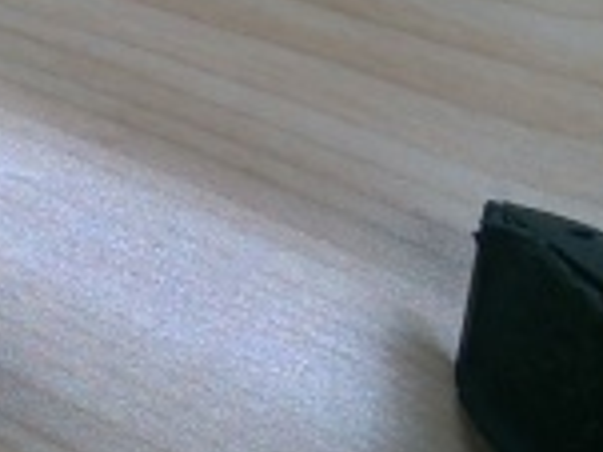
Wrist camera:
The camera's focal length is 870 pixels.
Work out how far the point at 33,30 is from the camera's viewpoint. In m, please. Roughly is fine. 0.12 meters
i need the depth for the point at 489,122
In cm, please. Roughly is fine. 13 centimeters
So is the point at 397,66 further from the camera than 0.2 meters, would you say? No
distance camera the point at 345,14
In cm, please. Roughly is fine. 14 centimeters
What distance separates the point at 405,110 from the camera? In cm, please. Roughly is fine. 13 centimeters
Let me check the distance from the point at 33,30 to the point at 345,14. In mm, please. 47 millimeters
